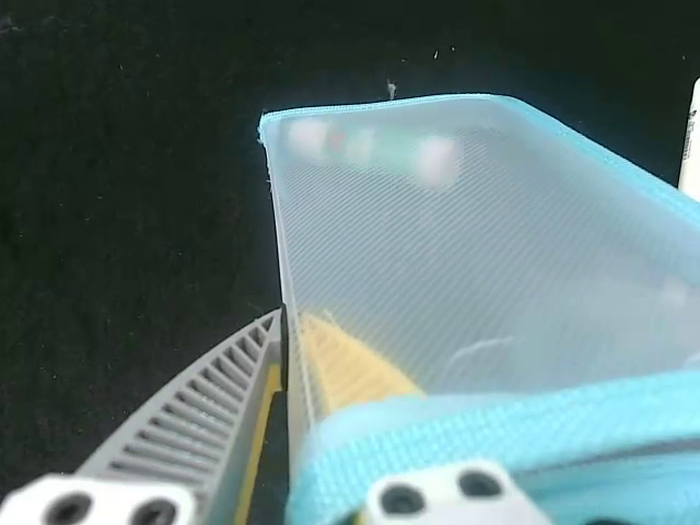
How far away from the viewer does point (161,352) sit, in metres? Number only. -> 0.231
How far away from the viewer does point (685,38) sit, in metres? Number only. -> 0.233
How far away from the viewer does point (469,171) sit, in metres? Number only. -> 0.227
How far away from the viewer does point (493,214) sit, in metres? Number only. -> 0.211
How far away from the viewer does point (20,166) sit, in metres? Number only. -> 0.226
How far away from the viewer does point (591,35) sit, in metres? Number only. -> 0.232
